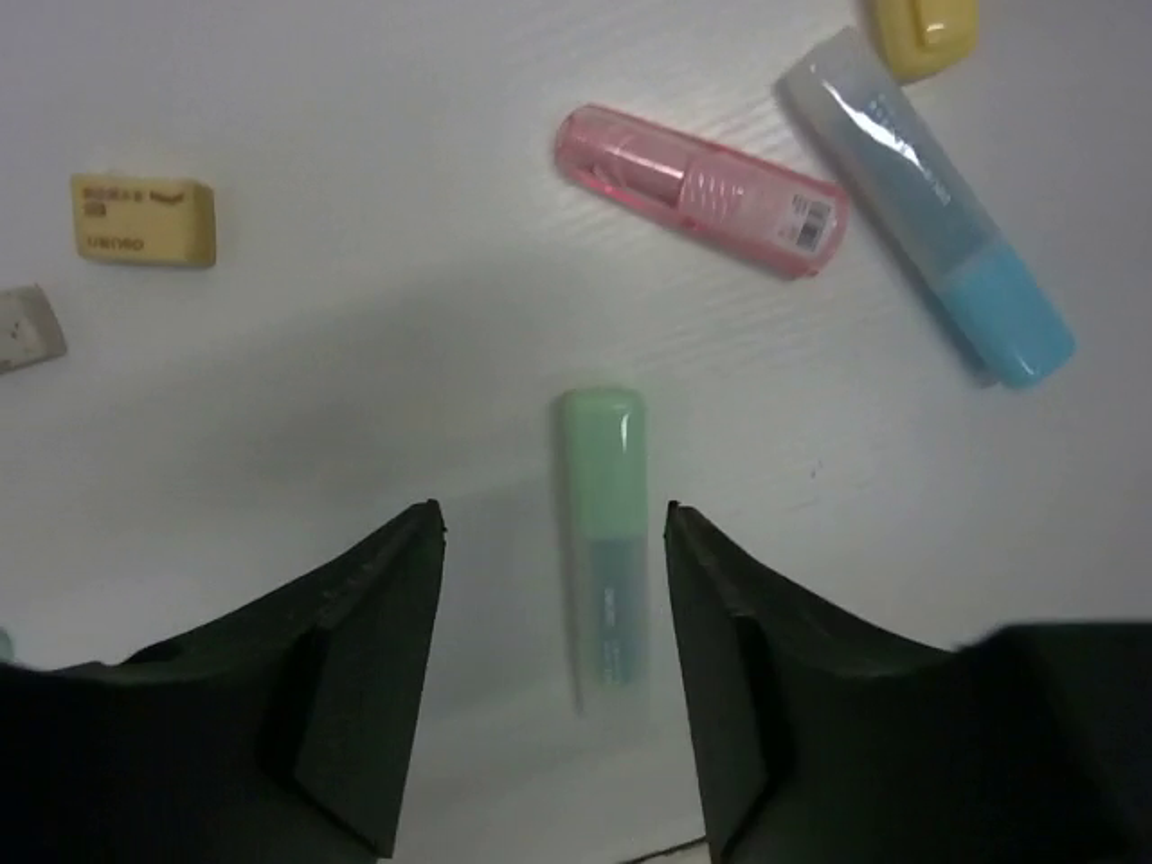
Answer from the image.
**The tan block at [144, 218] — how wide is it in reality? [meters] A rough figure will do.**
Looks like 0.02 m.

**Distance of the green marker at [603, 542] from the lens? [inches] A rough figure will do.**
Maybe 8 in.

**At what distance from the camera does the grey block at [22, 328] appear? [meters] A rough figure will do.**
The grey block at [22, 328] sits about 0.20 m away.

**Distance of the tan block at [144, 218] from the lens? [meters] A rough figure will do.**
That's 0.19 m.

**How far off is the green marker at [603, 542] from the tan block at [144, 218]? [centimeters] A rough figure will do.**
Around 16 cm, point to point.

